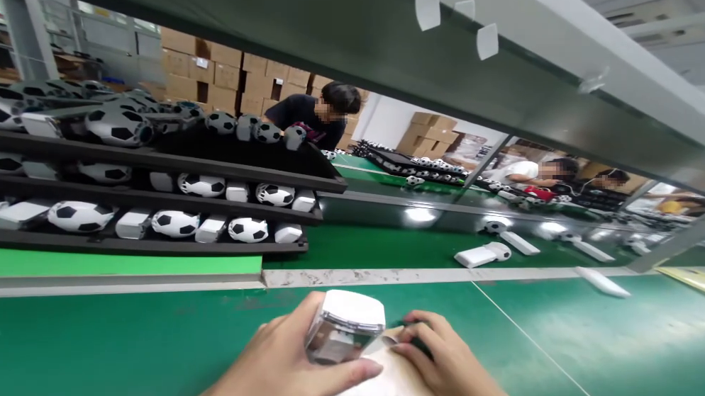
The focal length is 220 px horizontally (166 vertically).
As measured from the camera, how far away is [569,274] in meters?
0.663

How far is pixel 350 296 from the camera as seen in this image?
165 millimetres

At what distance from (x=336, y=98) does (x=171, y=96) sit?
188.94 inches

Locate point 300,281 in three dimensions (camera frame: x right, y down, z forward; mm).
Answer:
(-86, 182, 356)

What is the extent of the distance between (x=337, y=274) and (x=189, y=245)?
0.802 feet

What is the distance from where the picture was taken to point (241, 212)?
0.324m

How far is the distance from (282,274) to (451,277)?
0.350 meters

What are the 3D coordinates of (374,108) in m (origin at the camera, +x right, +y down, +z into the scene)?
(0.554, -3.115, 5.844)

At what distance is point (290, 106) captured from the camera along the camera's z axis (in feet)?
3.954

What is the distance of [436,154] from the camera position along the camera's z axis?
6.264 meters

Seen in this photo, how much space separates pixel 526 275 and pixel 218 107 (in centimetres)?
507.9

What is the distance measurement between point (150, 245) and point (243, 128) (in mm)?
352

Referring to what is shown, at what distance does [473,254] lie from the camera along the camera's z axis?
0.567m

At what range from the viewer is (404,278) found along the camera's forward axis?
434mm

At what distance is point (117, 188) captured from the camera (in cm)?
27.9

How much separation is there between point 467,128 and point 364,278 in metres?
7.513

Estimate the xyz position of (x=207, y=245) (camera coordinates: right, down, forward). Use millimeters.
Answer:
(-219, 96, 318)

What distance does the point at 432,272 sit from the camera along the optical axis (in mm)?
479
